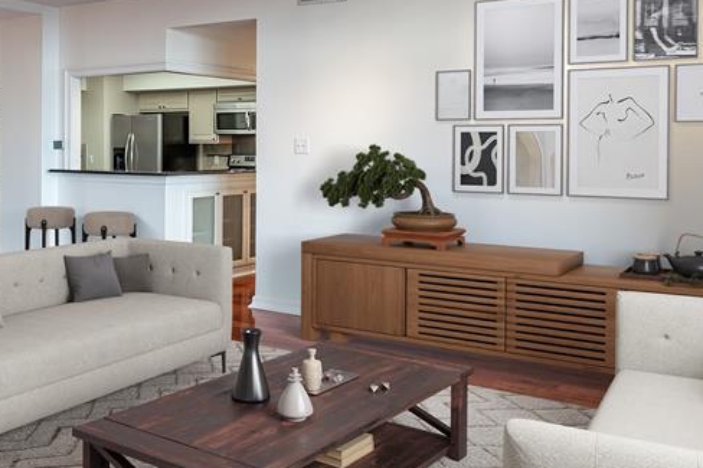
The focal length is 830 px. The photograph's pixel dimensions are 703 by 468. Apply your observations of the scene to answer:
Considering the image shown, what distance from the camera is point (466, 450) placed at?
3611 mm

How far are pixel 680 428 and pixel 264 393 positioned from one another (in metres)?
1.36

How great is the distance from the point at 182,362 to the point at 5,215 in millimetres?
4655

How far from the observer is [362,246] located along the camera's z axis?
18.1 feet

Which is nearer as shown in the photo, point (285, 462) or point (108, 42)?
point (285, 462)

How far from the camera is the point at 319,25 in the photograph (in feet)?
20.3

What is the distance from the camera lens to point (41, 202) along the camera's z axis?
767 cm

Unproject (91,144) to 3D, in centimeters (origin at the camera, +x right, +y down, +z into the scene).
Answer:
(-300, -103, 920)

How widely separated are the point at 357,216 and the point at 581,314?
190 centimetres

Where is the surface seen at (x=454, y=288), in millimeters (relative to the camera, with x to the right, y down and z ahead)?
(609, 325, 5168)

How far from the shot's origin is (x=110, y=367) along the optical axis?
12.4ft

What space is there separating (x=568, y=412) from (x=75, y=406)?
2417mm

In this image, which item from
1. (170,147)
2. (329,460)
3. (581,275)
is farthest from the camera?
(170,147)

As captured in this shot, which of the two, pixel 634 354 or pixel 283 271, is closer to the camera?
pixel 634 354

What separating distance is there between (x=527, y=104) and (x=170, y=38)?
10.7 ft

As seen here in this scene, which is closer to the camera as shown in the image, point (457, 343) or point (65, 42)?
point (457, 343)

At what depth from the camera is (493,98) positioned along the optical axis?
5.58m

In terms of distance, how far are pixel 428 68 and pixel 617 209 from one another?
1.56 meters

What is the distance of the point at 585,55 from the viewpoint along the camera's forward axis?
5283 mm

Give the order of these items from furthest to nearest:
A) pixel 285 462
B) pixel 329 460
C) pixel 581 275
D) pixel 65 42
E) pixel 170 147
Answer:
1. pixel 170 147
2. pixel 65 42
3. pixel 581 275
4. pixel 329 460
5. pixel 285 462

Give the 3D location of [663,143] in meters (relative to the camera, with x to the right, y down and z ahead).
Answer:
(1.82, -0.55, 5.12)

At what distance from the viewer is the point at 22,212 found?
25.7ft

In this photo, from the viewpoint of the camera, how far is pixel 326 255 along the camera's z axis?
5.57m
